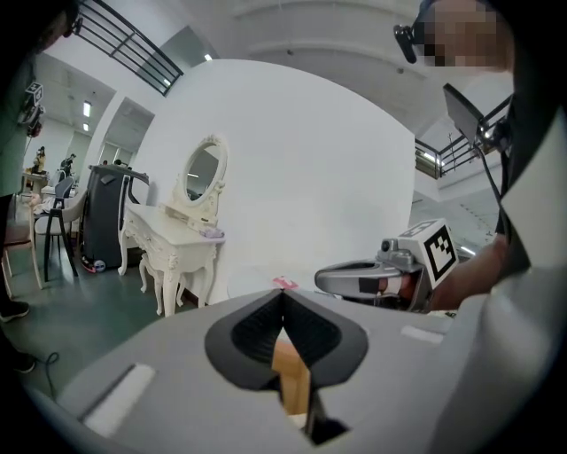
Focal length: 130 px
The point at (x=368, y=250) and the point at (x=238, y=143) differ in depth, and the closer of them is the point at (x=368, y=250).
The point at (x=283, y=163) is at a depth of 929mm.
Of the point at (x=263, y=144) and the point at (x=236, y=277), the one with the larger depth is the point at (x=263, y=144).
